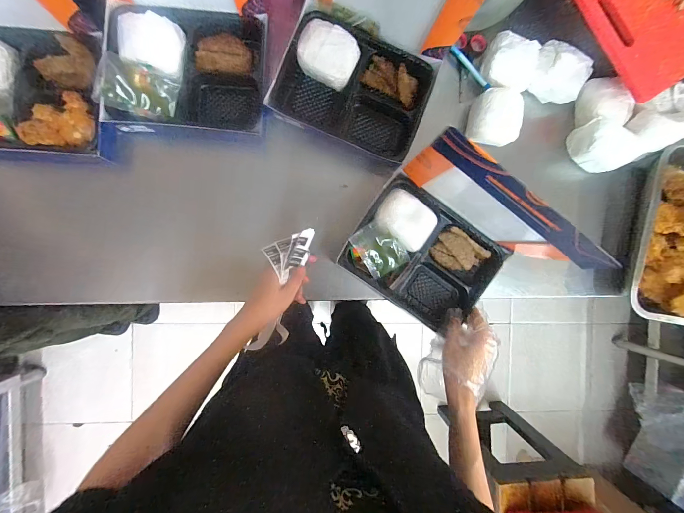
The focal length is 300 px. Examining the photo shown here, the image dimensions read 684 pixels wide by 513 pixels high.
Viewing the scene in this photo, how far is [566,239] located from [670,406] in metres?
1.404

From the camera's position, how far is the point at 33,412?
1.123 metres

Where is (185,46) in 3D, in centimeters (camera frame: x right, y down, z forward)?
(-22.1, -29.9, 43.0)

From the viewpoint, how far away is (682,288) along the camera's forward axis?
470mm

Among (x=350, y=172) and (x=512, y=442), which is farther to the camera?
(x=512, y=442)

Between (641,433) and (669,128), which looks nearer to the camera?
(669,128)

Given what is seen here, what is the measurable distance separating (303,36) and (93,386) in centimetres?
144.5

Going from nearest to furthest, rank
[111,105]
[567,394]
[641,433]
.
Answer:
[111,105], [641,433], [567,394]

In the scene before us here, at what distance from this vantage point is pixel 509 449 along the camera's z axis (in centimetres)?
131.0

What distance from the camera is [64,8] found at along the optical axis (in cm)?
36.7

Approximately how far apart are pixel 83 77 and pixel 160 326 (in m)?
1.064

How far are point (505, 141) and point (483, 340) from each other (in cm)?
31.0

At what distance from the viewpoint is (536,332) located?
5.062ft

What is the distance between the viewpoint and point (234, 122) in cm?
45.9

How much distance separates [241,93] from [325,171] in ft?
0.547

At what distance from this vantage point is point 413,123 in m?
0.457

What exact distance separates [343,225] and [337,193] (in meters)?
0.052

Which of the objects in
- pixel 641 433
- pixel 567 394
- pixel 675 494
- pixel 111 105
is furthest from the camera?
pixel 567 394

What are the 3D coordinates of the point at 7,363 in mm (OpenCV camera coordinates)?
(-1206, 385, 1093)

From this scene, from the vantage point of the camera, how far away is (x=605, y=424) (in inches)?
50.24

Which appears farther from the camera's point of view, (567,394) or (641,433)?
(567,394)

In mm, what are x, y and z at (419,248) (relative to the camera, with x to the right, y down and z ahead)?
(119, -12, 466)

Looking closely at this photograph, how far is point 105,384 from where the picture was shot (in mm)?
1199
